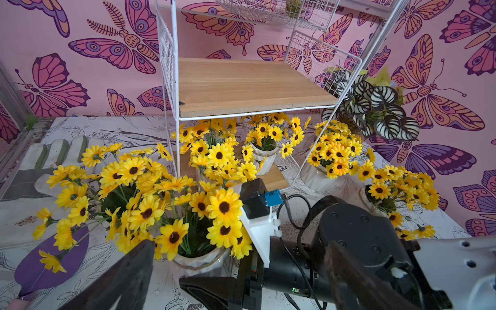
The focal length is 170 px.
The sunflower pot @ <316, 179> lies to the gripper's right.
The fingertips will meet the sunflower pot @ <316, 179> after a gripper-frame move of 21.1 cm right, 19.3 cm down and 33.5 cm forward.
